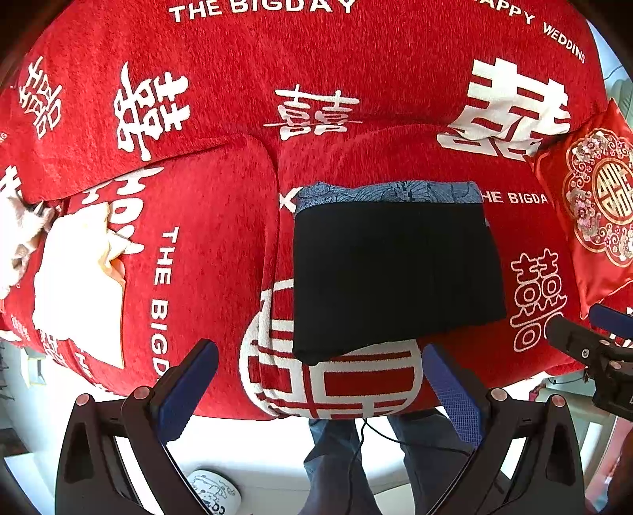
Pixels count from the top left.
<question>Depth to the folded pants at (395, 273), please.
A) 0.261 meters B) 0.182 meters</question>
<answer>A</answer>
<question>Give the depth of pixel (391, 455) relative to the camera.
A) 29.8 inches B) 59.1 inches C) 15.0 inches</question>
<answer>A</answer>
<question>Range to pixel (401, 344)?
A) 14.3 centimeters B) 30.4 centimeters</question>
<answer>B</answer>
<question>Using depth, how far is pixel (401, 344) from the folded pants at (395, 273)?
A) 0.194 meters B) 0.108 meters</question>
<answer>B</answer>
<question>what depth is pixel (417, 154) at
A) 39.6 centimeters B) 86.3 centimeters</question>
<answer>A</answer>
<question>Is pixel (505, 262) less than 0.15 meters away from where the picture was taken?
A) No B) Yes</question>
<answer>A</answer>
